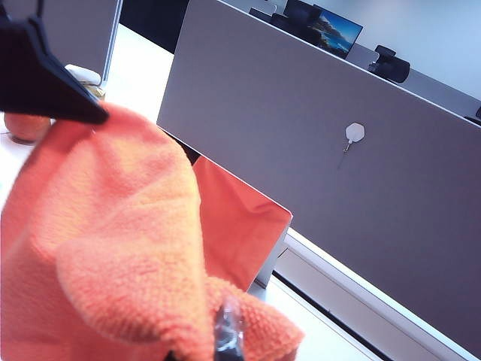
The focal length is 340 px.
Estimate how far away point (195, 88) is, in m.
0.725
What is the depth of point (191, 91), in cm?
73.2
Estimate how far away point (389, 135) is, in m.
0.553
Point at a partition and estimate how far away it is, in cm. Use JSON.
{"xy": [338, 173], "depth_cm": 61.1}
